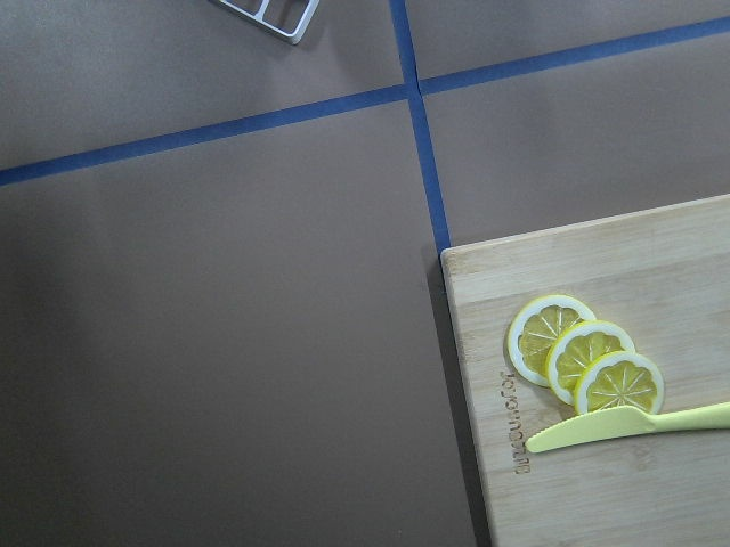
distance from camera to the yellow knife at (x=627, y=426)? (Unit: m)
0.332 m.
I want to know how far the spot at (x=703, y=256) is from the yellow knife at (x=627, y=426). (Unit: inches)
4.6 in.
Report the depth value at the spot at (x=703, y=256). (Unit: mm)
330 mm.
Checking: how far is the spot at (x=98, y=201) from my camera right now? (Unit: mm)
348 mm.
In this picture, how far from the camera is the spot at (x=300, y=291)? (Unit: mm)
350 mm.
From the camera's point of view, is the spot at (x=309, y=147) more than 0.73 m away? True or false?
False.
